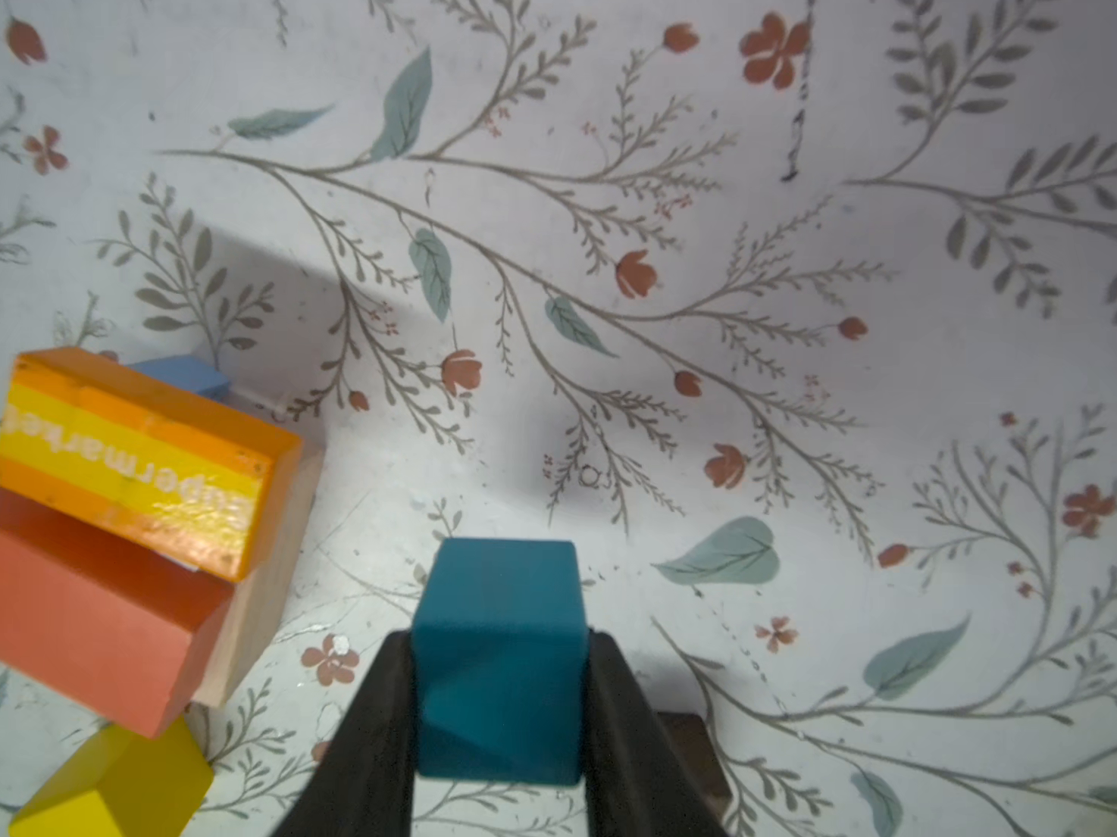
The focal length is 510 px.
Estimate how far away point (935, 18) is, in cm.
12.4
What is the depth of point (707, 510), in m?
0.143
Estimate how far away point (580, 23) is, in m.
0.128
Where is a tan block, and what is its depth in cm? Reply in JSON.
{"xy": [255, 613], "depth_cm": 13.1}
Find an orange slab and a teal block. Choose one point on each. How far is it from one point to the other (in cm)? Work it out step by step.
Orange slab: at (174, 471), depth ≈ 10.5 cm
Teal block: at (498, 635), depth ≈ 8.3 cm
Difference in the image plane ≈ 7.0 cm
Depth difference = 10.5 − 8.3 = 2.2 cm
Distance = √(difference in the image plane² + depth difference²) = √(7.0² + 2.2²) = 7.3 cm
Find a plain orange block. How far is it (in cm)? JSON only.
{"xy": [58, 598], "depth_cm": 10.9}
